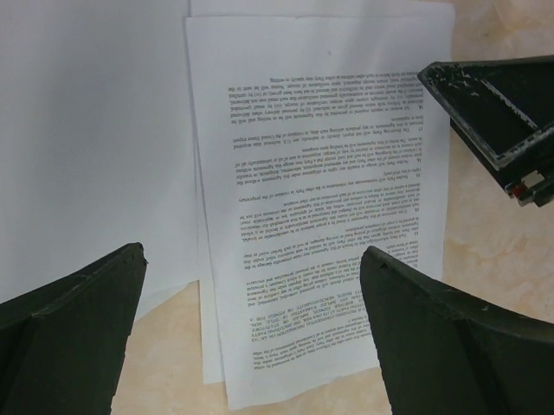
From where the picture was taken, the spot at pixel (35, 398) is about 2.9 inches away.
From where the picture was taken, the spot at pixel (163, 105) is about 9.5 inches away.
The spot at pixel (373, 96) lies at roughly 11.7 inches from the camera.
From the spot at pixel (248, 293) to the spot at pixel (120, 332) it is 6.8 inches.
